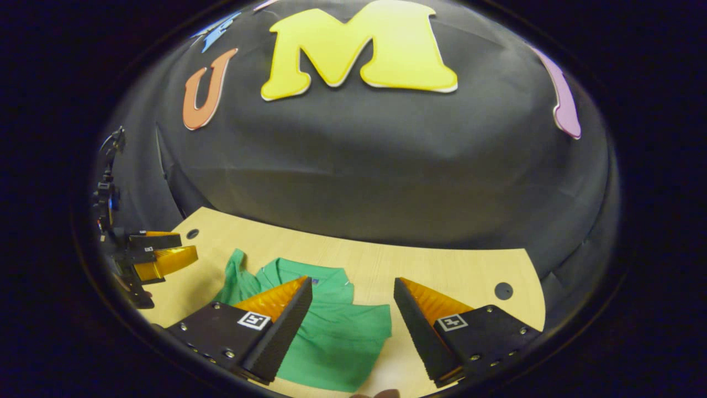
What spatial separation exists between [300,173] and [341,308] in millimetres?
289

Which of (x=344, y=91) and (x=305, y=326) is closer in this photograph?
(x=305, y=326)

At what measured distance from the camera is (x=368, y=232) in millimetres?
391

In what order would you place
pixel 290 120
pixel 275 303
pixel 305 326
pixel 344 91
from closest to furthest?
pixel 275 303 → pixel 305 326 → pixel 344 91 → pixel 290 120

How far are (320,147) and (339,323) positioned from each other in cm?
33.4

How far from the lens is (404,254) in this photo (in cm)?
35.6

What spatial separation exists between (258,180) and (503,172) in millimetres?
509

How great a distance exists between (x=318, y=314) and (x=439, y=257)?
0.900ft

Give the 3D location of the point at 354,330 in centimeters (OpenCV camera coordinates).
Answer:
(0.0, 22.0, 20.6)

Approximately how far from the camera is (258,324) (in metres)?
0.057

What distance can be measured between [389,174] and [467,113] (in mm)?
181

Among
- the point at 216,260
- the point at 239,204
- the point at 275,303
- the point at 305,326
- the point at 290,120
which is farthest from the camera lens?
the point at 239,204

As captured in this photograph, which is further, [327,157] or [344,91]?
[327,157]

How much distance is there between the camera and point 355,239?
1.366ft

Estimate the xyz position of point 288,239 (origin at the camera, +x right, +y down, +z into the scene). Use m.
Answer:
(-0.161, 0.098, 0.407)

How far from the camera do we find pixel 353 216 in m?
0.373

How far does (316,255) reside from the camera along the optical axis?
36.2cm

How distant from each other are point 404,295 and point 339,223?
11.46 inches

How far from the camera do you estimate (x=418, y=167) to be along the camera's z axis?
0.273 metres

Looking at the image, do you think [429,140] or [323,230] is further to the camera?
[323,230]

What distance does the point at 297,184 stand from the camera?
1.159ft

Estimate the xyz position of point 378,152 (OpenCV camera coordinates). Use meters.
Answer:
(0.040, -0.094, 0.277)

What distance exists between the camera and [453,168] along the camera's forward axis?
257mm
